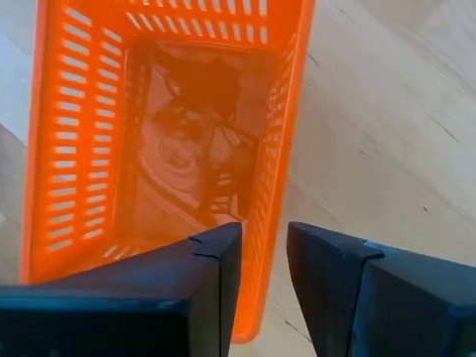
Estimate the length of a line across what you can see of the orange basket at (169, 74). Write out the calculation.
Real span ≈ 11.4 cm
Opposite edges: (30, 133), (286, 173)
Apparent span = √((286 − 30)² + (173 − 133)²) = 259 px
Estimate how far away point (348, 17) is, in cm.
17.5
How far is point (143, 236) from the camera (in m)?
0.205
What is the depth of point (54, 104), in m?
0.149
